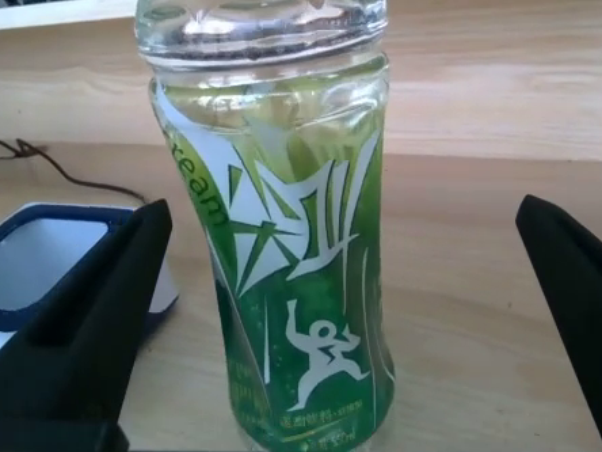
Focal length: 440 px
### I need to know: is the bottle near (277, 231) nearer the camera than pixel (465, 174) is? Reply YES or NO.
YES

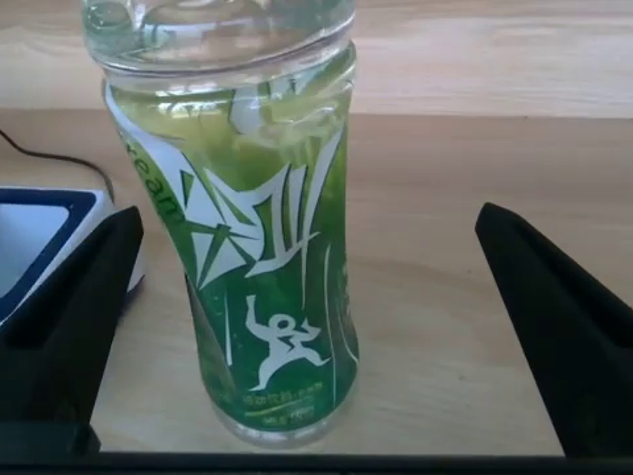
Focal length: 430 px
### I need to know: is pixel (41, 100) nearer the camera than the bottle near (255, 264) is? Reply YES or NO.
NO

